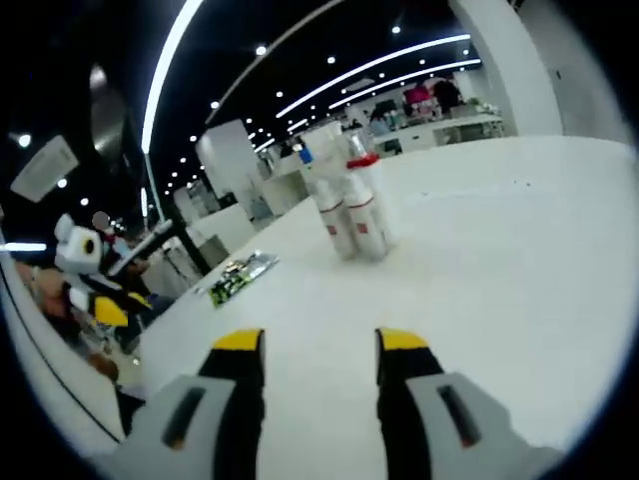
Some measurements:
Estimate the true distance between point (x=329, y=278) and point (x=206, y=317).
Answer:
About 23.5 cm.
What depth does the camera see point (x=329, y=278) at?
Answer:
About 28.1 cm.
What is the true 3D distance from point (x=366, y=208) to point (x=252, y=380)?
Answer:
About 21.4 cm.
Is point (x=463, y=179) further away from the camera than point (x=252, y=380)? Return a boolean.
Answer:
True
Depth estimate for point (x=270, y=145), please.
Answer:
About 506.2 cm.
